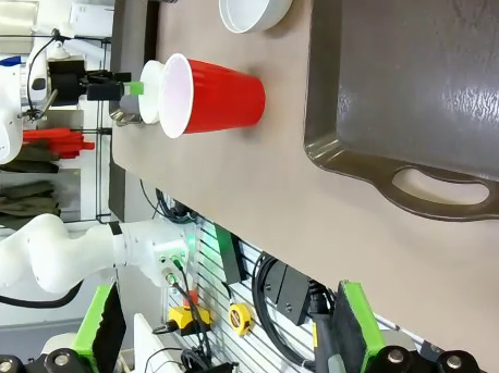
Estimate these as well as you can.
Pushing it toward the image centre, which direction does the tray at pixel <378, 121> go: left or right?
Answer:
left
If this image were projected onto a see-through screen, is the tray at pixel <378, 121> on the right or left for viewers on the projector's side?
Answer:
right
